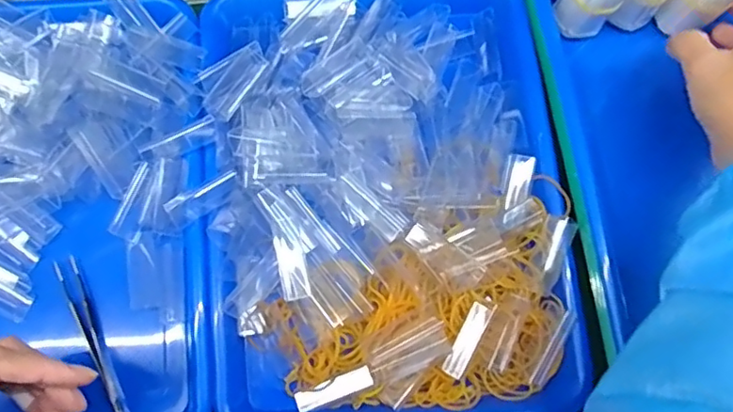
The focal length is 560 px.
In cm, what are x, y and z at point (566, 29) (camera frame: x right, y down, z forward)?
(15.2, -13.4, 44.9)

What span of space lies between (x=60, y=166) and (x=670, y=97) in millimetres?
475

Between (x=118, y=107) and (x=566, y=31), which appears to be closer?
(x=118, y=107)

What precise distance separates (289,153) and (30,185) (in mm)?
182

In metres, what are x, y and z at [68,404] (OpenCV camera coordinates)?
(-0.168, 0.112, 0.299)

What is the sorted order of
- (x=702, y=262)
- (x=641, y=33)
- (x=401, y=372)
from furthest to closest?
(x=641, y=33)
(x=401, y=372)
(x=702, y=262)

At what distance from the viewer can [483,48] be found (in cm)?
45.0

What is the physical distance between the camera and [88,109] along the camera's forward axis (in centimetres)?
37.7

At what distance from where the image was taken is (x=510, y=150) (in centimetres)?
41.5

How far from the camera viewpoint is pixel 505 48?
44.7 centimetres

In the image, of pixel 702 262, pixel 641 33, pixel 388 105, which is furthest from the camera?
pixel 641 33

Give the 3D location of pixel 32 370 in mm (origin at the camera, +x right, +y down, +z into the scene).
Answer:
(-173, 85, 275)

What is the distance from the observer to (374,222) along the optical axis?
0.399m

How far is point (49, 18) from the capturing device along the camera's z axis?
1.352ft

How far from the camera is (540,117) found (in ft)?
1.401

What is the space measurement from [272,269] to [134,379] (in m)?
0.118

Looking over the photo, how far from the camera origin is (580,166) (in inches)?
16.19

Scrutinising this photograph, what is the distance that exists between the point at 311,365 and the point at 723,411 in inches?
8.95

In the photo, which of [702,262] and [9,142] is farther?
[9,142]

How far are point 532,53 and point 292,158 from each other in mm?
201

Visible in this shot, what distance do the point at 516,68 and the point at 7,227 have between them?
38.7 centimetres

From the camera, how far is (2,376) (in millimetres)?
266

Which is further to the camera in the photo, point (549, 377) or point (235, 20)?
point (235, 20)
